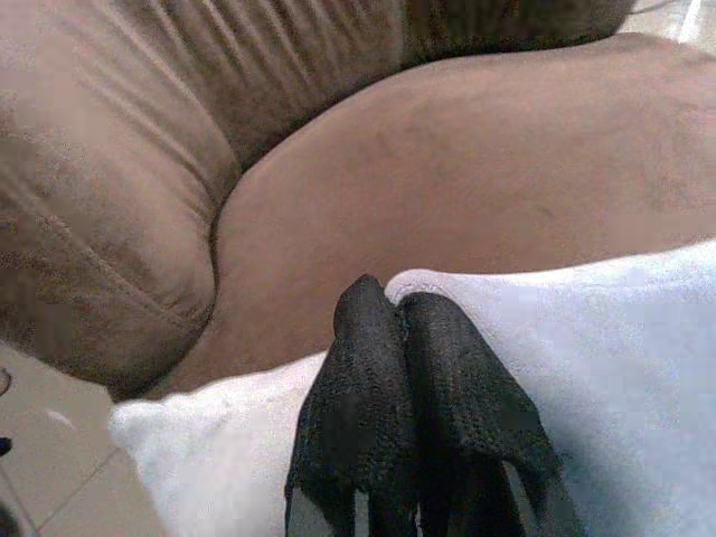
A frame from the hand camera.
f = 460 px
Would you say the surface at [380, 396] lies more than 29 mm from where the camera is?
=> Yes
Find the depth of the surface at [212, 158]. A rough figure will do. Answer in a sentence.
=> The surface at [212, 158] sits about 530 mm away.
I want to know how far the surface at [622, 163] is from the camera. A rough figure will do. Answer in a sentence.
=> I'd estimate 412 mm.
